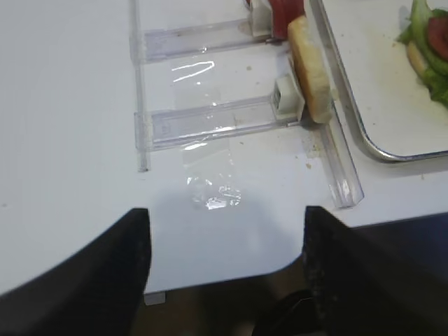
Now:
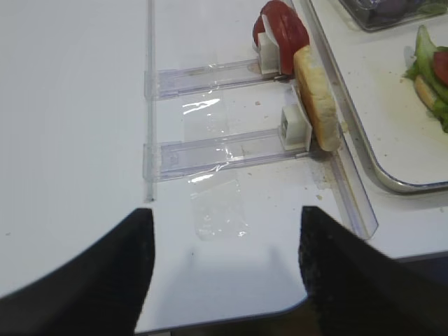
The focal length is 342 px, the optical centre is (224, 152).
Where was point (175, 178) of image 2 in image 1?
[168, 148]
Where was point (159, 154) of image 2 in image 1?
[150, 123]
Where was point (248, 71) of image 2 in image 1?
[239, 31]
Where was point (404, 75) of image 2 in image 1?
[397, 39]
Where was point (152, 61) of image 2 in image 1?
[136, 19]
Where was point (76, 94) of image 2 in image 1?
[58, 57]
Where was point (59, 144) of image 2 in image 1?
[45, 112]
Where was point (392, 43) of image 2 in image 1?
[387, 2]
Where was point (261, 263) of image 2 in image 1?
[253, 230]
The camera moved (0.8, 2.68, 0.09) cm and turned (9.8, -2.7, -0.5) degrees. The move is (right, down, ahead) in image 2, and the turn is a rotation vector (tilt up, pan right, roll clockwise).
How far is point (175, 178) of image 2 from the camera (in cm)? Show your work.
Same point in image 1: (168, 148)
Lens distortion: small
Corrected for the turn = (168, 148) rotated by (-9.8, 2.7, 0.5) degrees = (184, 206)
Shift in y = 206 - 178 = 28 px
Pixels from centre = 206 - 152 = 54 px
Depth = (focal length * move down - pixels from centre * move ahead) / shift = (342 * 2.68 - 54 * 0.09) / 28 = (916.56 - 4.86) / 28 = 911.7 / 28 = 32.6 cm
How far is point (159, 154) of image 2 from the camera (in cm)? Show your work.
Same point in image 1: (150, 123)
Lens distortion: small
Corrected for the turn = (150, 123) rotated by (-9.8, 2.7, 0.5) degrees = (167, 181)
Shift in y = 181 - 154 = 27 px
Pixels from centre = 181 - 152 = 29 px
Depth = (focal length * move down - pixels from centre * move ahead) / shift = (342 * 2.68 - 29 * 0.09) / 27 = (916.56 - 2.61) / 27 = 913.95 / 27 = 33.9 cm
